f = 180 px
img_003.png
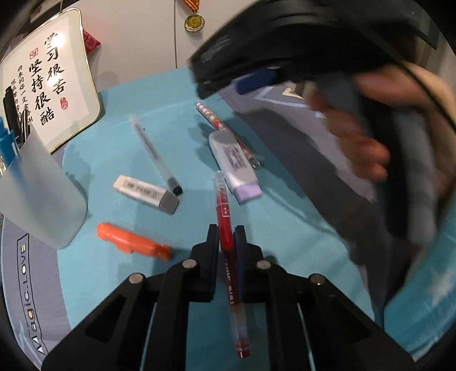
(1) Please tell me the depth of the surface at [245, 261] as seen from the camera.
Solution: approximately 8.4 cm
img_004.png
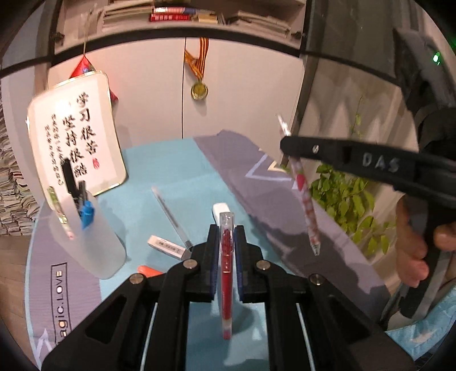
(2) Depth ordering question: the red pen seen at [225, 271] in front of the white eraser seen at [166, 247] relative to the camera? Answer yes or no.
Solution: yes
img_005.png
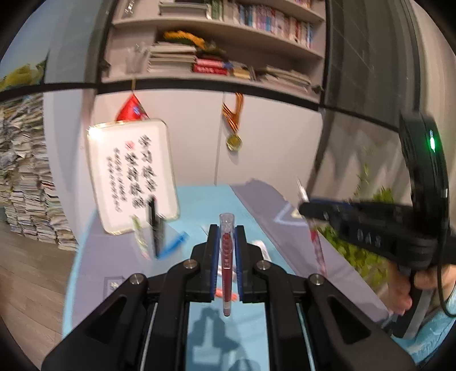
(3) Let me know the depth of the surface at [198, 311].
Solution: approximately 21.5 cm
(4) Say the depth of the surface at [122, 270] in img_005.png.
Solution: approximately 25.0 cm
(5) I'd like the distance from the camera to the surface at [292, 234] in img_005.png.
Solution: approximately 40.4 cm
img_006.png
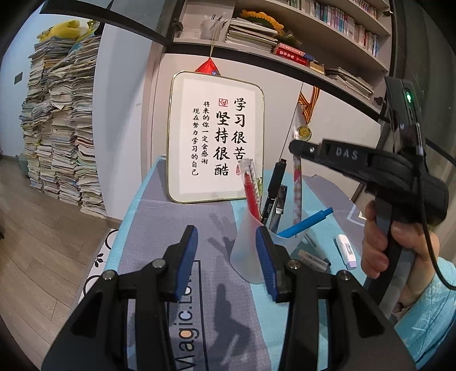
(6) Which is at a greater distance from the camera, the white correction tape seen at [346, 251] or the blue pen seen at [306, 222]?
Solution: the white correction tape
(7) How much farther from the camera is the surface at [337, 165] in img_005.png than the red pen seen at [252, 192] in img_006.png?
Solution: 65.2 cm
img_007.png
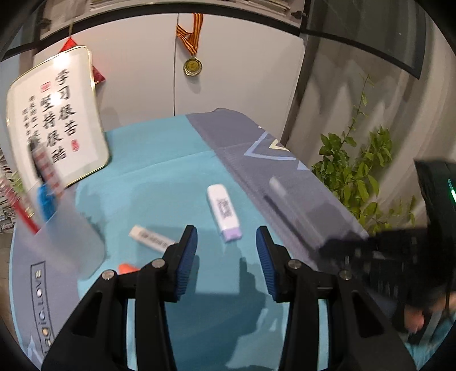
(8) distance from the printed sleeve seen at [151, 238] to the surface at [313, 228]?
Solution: approximately 20.8 cm
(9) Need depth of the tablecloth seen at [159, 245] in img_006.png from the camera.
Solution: approximately 21.6 cm
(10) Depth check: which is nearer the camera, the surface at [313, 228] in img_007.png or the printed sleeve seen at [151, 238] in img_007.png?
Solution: the printed sleeve seen at [151, 238] in img_007.png
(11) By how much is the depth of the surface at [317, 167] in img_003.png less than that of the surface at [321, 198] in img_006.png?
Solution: 25.3 cm
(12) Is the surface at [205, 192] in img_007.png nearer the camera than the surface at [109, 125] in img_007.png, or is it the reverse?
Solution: the surface at [205, 192] in img_007.png
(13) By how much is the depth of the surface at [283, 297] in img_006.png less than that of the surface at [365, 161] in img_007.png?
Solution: 40.7 cm
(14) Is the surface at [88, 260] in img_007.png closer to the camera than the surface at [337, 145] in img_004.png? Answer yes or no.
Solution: no
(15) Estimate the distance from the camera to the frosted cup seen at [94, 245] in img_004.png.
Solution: approximately 13.6 cm
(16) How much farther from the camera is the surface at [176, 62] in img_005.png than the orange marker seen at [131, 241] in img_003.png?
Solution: 43.5 cm
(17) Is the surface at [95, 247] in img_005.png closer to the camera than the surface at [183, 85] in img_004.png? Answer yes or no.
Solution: yes
